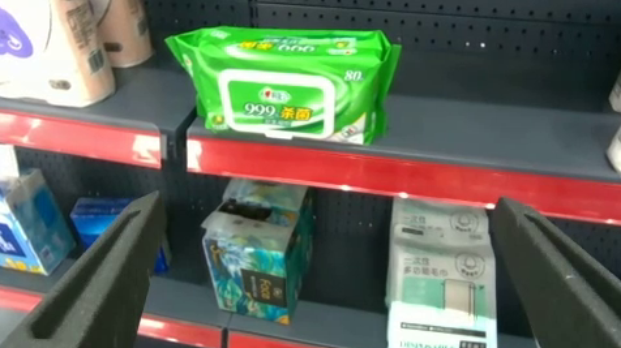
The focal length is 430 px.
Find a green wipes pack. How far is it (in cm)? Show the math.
Location: (279, 84)
Endpoints: (192, 82), (388, 87)
Size in pixels = √((388 − 192)² + (87 − 82)²) = 196 px
Real size ≈ 19.4 cm
Depth = focal length × real size / size in pixels = 430 × 19.4 / 196 = 42.6 cm
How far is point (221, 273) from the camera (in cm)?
67.8
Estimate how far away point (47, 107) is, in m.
0.491
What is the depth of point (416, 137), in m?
0.462
